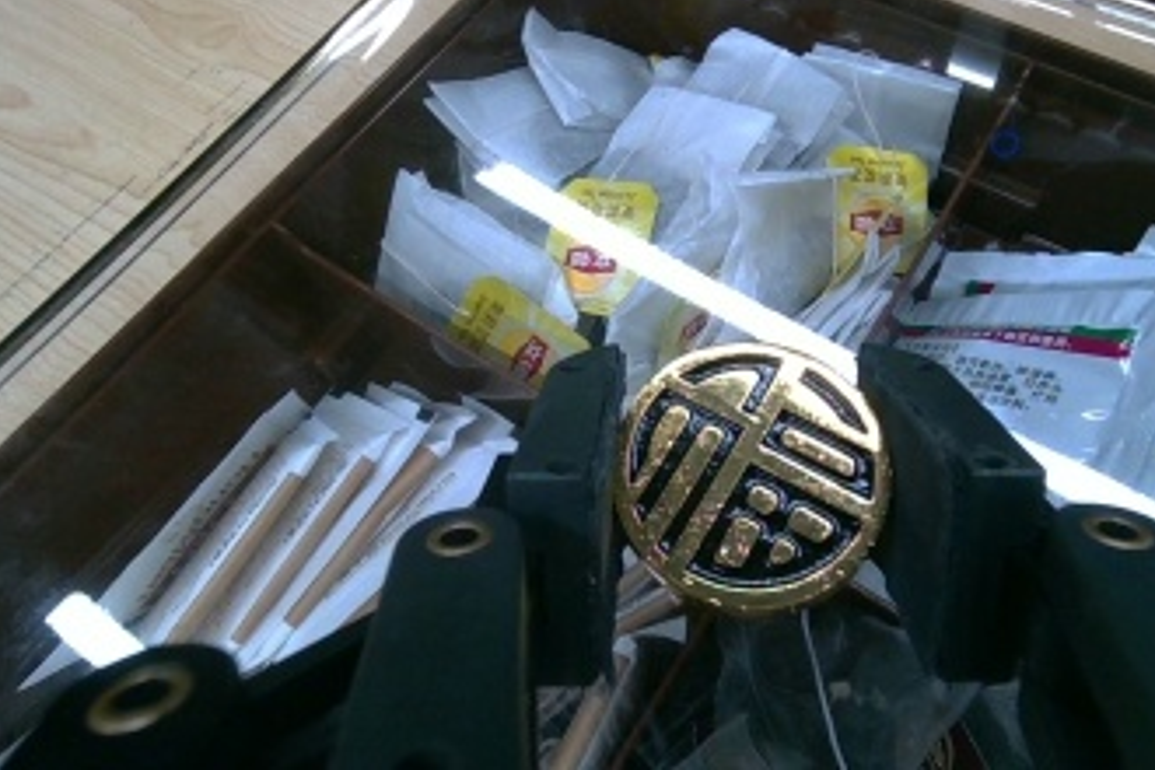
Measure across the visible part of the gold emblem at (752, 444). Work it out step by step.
True span: about 2.9 cm
Edges: (752, 344), (752, 610)
Span in the image = 610 - 344 = 266 px
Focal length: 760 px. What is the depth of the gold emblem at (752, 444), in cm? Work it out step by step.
Distance from the camera = focal length * true span / span in the image = 760 * 2.9 / 266 = 8.3 cm
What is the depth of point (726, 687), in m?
0.126
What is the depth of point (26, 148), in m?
0.263
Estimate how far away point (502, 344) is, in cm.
17.3
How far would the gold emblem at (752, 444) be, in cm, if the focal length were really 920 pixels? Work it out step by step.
Distance from the camera = focal length * true span / span in the image = 920 * 2.9 / 266 = 10.0 cm
